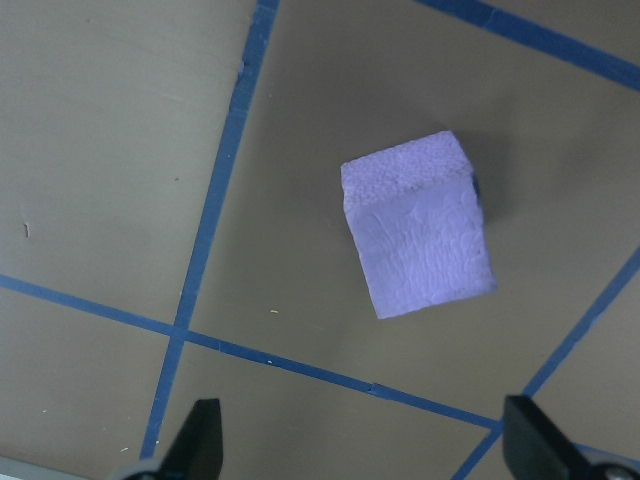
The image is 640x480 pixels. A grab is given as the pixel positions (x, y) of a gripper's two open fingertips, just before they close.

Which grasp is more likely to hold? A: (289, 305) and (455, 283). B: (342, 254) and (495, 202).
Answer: B

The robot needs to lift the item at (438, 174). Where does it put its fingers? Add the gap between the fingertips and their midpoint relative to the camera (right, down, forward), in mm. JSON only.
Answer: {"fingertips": [[339, 241], [494, 198]], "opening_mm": 77, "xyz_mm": [43, -8, 226]}

